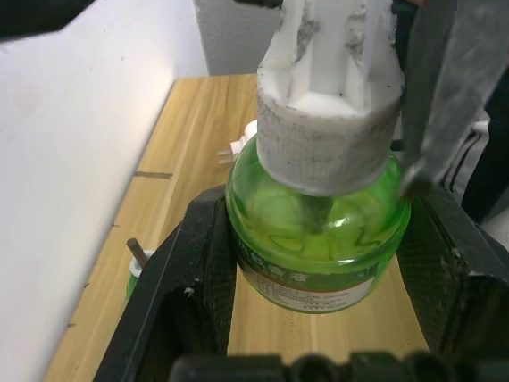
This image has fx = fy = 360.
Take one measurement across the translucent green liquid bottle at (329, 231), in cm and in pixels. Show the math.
Real size ≈ 3.7 cm
Endpoints: (229, 217), (400, 241)
Size in pixels = √((400 − 229)² + (241 − 217)²) = 173 px
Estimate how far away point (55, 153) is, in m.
0.305
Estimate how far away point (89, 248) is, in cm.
34.7
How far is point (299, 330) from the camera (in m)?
0.281
